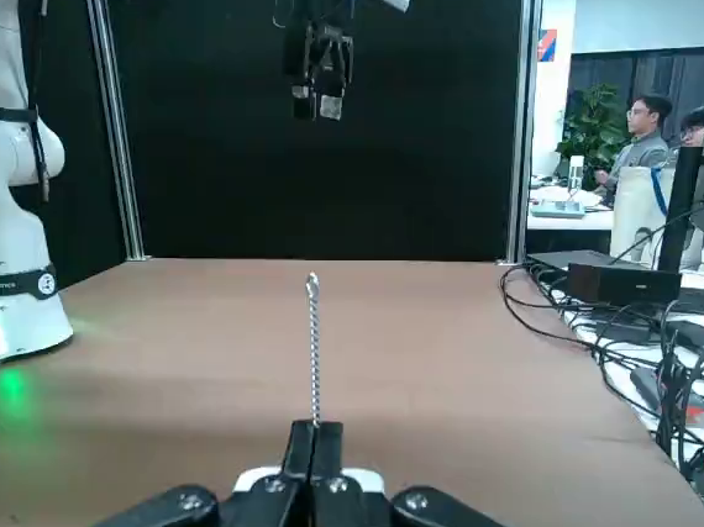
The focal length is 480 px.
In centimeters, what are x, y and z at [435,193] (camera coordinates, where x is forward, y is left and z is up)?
(131.2, -22.7, 19.1)

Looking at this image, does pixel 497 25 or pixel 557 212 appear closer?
pixel 497 25

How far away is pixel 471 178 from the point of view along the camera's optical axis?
1.292 meters

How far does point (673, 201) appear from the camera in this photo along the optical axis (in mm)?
1036

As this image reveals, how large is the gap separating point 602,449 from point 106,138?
1.388 metres

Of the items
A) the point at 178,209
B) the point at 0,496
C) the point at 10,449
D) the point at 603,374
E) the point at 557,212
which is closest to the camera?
the point at 0,496

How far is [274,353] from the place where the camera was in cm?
80.5

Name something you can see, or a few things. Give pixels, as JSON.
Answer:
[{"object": "test tube brush", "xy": [313, 346]}]

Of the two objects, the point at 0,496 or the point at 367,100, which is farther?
the point at 367,100

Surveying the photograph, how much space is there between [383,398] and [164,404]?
0.997ft

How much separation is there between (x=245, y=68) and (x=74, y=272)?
0.699 m

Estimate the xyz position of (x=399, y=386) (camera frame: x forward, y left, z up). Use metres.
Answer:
(0.695, -0.069, -0.181)

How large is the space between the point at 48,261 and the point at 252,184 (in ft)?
2.088

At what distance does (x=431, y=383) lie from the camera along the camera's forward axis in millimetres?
702

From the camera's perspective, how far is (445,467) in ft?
1.715

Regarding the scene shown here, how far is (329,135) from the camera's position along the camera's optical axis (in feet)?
4.295

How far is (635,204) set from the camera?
1335 millimetres

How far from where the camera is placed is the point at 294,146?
132.8 cm
